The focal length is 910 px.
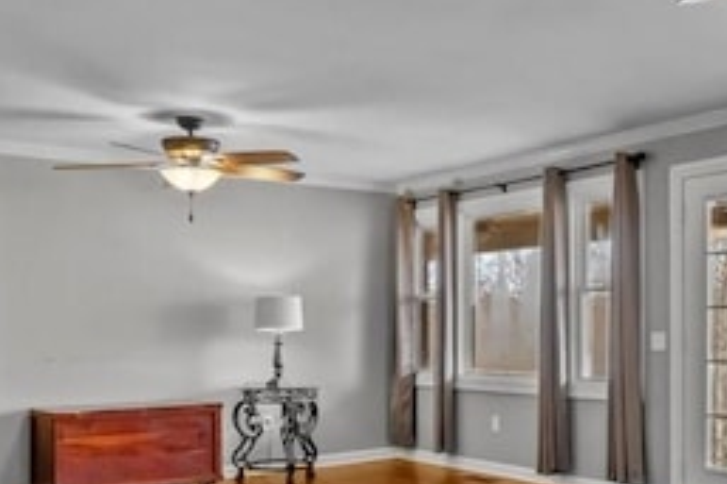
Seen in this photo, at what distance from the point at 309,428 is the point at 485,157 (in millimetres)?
2623

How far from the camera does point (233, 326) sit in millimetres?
7530

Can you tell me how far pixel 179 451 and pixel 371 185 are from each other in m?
2.92

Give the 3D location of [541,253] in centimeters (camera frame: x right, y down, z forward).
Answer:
(132, 9, 659)

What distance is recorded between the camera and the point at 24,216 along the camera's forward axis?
6.83 metres

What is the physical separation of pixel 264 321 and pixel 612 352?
271 centimetres

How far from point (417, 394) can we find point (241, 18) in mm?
4709

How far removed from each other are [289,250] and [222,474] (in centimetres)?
200

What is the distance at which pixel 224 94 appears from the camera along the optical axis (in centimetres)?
530

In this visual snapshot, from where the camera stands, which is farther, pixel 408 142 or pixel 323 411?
pixel 323 411

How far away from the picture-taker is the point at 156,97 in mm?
5411

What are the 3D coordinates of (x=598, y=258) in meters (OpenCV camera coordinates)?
(1.69, 0.12, 6.39)

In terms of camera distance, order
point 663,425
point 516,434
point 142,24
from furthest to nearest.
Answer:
point 516,434 → point 663,425 → point 142,24

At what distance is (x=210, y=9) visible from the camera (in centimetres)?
396

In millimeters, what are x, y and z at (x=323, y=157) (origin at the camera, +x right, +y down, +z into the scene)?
(-260, -611, 7080)

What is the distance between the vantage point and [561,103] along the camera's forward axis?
5329 millimetres

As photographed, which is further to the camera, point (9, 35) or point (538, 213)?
point (538, 213)

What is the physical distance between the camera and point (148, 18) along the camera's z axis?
13.4 ft

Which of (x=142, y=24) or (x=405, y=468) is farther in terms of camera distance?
(x=405, y=468)

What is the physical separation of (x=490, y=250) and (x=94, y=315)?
304cm

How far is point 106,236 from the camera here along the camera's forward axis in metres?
7.11

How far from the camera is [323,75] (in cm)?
487

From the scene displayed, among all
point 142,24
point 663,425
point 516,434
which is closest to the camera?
point 142,24
